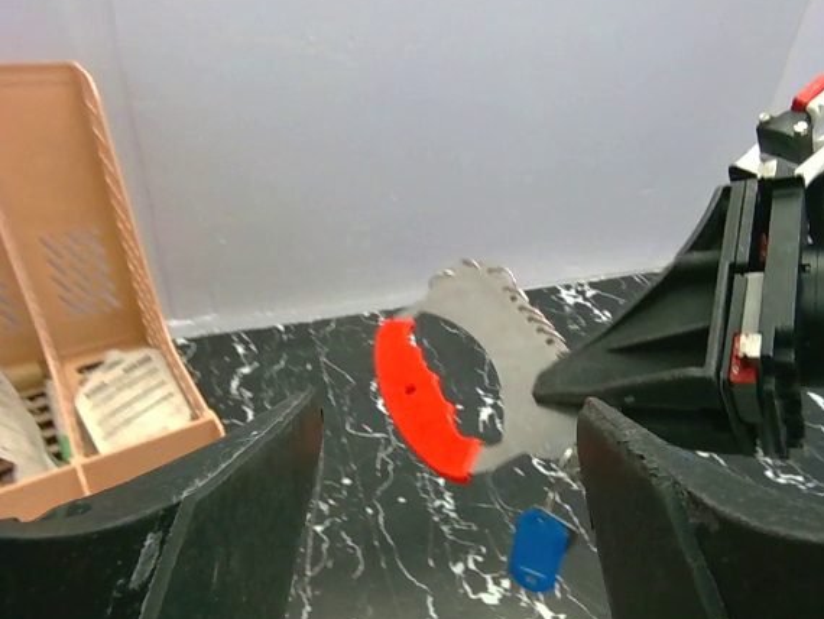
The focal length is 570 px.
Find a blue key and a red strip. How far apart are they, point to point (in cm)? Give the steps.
Blue key: at (541, 535), depth ~ 24.2 cm
Red strip: at (422, 415), depth ~ 26.4 cm
Difference in the image plane ~ 7.1 cm
Depth difference = 26.4 - 24.2 = 2.2 cm
Distance = sqrt(difference in the image plane**2 + depth difference**2) = sqrt(7.1**2 + 2.2**2) = 7.4 cm
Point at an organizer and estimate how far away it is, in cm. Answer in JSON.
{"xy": [78, 300], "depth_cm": 53.3}
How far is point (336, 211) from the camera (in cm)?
64.1
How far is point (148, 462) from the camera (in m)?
0.365
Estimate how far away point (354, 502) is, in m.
0.440
